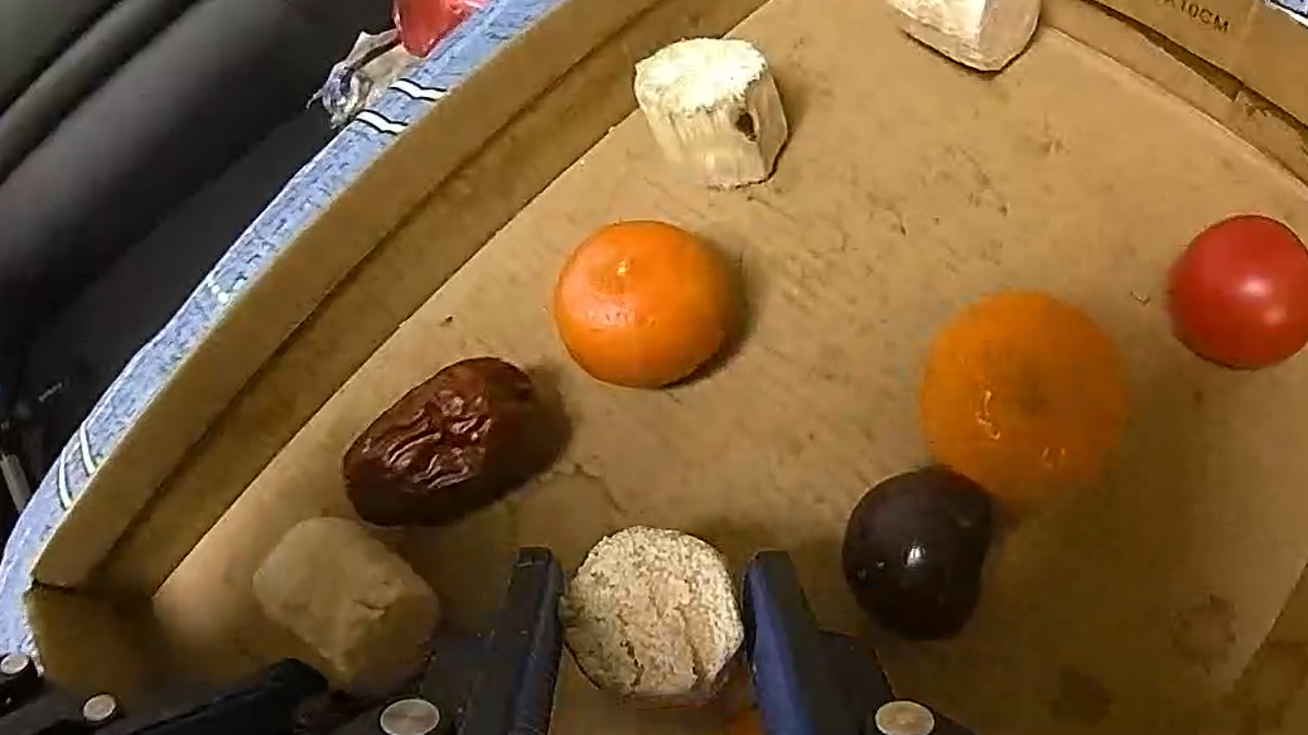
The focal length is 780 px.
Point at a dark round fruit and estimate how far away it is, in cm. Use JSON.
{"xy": [916, 552], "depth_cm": 11.0}
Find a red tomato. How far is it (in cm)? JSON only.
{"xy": [1244, 289], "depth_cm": 11.0}
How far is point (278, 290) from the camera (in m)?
0.160
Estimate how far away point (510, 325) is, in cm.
17.5
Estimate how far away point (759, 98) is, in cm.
16.0
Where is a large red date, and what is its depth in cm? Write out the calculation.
Location: (452, 440)
Edge pixels: (418, 383), (487, 505)
Apparent size = √((487 − 418)² + (505 − 383)²) = 140 px
Real size ≈ 2.7 cm
Depth = focal length × real size ÷ apparent size = 780 × 2.7 ÷ 140 = 15.0 cm
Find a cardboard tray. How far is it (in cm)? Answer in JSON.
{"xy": [455, 105], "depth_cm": 16.6}
